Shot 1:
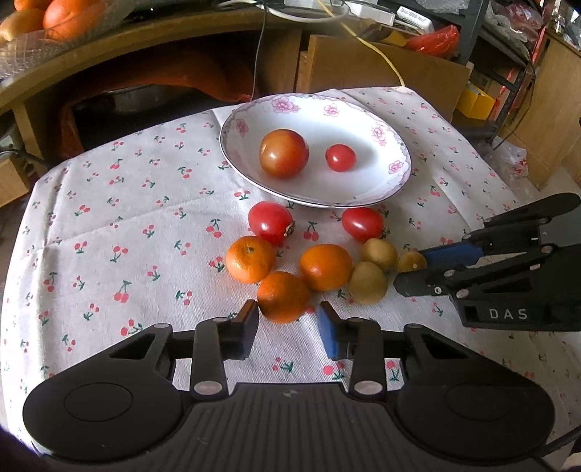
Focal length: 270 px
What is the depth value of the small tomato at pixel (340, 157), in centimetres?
About 23.8cm from the camera.
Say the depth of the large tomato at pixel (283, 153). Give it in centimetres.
Somewhere near 21.5cm.
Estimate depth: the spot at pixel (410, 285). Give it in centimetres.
That's 17.0cm.
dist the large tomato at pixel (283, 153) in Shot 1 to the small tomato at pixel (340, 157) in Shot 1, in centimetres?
The distance is about 5.7cm.
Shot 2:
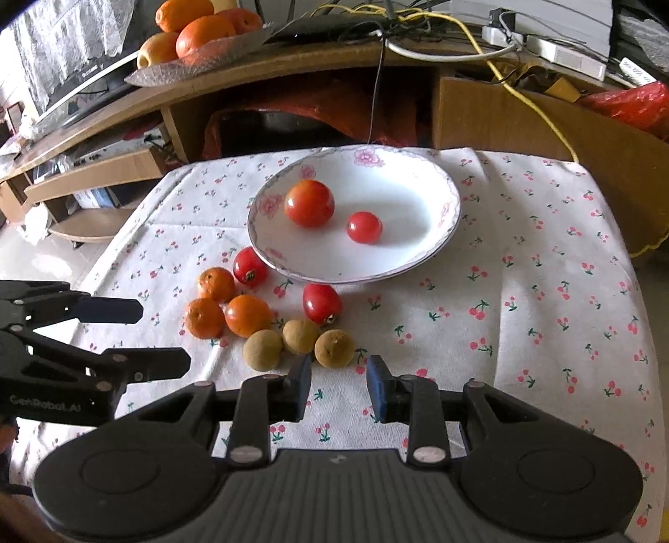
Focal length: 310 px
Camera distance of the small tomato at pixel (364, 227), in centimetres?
It's 24.5cm away.
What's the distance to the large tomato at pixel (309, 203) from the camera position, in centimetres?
It's roughly 25.3cm from the lens.
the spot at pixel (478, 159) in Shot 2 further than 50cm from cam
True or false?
false
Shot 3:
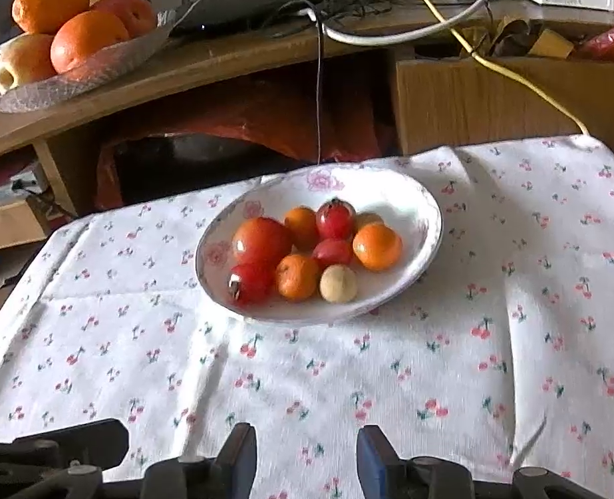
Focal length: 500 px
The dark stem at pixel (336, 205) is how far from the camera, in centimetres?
Looks like 36.1cm.
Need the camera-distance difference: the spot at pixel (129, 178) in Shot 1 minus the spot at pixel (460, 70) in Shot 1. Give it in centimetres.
About -19.4cm.
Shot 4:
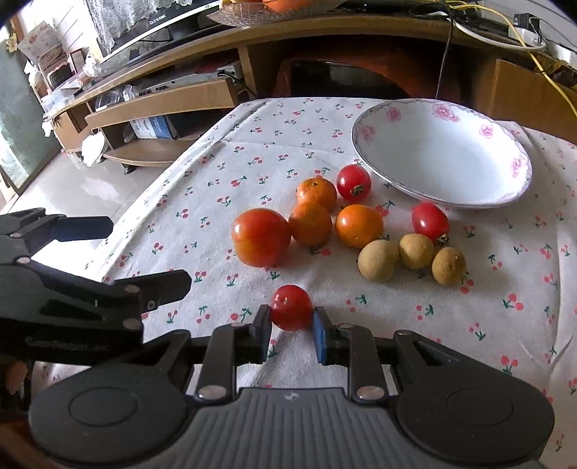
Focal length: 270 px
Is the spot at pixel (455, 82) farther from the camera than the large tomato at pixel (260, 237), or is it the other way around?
It's the spot at pixel (455, 82).
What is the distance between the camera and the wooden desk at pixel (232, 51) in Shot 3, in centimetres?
Approximately 46.9cm.
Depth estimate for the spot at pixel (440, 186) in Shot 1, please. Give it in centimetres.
I'd estimate 27.3cm.
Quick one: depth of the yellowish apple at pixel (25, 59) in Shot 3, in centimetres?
It's 45.0cm away.
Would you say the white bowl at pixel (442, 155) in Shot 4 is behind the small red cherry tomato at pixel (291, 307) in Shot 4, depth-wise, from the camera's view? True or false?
true
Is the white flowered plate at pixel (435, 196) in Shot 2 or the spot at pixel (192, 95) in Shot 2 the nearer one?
It looks like the white flowered plate at pixel (435, 196) in Shot 2 is nearer.
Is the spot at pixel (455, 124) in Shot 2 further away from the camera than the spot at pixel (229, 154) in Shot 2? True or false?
false
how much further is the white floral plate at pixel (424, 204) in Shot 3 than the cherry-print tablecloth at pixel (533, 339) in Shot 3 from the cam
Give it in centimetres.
Around 8.8cm deeper.
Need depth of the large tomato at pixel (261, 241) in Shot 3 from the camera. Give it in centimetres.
Close to 35.8cm.
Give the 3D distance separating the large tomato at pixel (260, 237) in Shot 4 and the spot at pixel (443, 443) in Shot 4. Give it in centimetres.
It's about 16.0cm.
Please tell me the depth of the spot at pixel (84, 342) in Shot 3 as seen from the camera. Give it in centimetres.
Estimated at 37.6cm.
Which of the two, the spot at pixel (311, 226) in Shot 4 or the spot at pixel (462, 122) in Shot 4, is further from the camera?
The spot at pixel (462, 122) in Shot 4, it's more distant.
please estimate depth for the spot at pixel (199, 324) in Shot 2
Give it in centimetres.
Roughly 22.0cm from the viewpoint.
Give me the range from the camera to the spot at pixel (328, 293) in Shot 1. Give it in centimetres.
Somewhere near 19.0cm.
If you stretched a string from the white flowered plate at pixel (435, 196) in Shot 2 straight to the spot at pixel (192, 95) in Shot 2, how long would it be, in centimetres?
Looks like 37.8cm.
